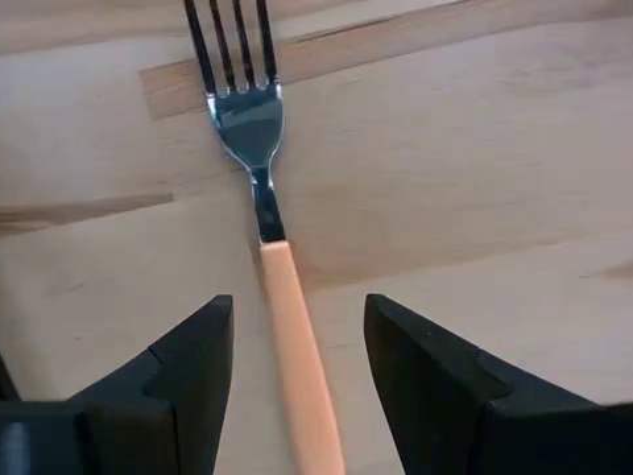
Q1. How far to go forward till I'm level with the fork near [245, 110]? Give it in cm.
A1. 5.4 cm

Q2. How far are the fingers' ends from the deeper orange handle near [313, 429]? Give it in cm.
A2. 9.6 cm

Q3. how far left or right do the fingers have to go to be in line with the fork near [245, 110]
Give it in cm.
A3. 1.7 cm left

Q4. To have my jaws aim straight at the fork near [245, 110], which way in my camera view: up or down?
A4. up

